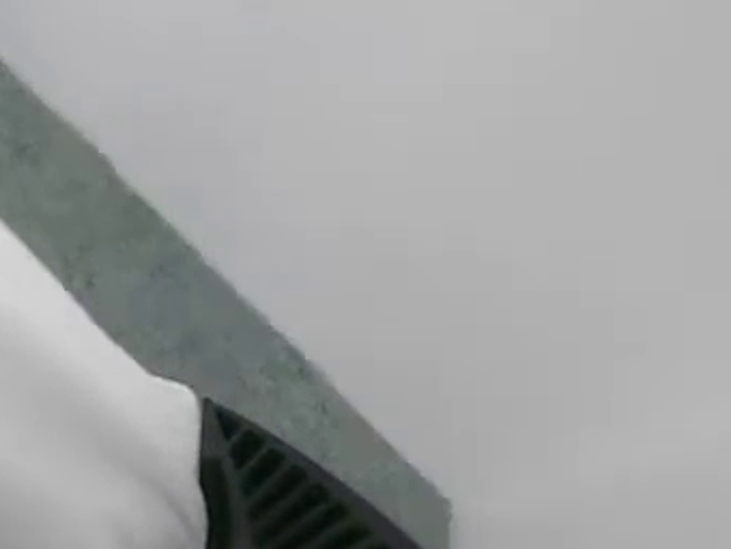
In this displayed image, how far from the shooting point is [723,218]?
0.554 meters

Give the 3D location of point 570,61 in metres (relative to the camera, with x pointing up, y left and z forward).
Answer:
(0.109, -0.104, 0.508)

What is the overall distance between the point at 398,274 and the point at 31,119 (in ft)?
0.789

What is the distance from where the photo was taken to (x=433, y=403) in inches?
26.54

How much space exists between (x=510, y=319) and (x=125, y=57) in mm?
283

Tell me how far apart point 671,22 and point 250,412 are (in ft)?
1.042

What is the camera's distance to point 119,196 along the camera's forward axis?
57.5 centimetres

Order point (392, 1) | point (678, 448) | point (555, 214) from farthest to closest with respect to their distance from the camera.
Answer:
point (678, 448), point (555, 214), point (392, 1)

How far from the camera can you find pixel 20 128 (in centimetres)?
53.1

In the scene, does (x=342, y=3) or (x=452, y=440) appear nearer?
(x=342, y=3)

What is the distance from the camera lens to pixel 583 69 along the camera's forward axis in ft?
1.673

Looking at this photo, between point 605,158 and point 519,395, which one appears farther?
point 519,395

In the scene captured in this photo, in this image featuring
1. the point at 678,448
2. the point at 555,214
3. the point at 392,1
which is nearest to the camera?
the point at 392,1

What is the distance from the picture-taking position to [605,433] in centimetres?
66.9

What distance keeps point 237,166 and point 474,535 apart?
0.325 metres

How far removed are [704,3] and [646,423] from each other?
28.6cm

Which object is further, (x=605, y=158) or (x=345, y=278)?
(x=345, y=278)

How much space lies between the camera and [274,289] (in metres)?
0.629

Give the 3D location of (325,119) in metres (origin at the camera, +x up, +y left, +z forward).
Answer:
(0.088, 0.022, 0.548)

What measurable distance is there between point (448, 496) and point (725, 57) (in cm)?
37.6

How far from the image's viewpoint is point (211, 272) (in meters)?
0.621

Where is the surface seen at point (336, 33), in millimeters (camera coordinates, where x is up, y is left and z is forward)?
(129, 15, 517)

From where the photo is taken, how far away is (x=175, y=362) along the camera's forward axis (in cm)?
55.5
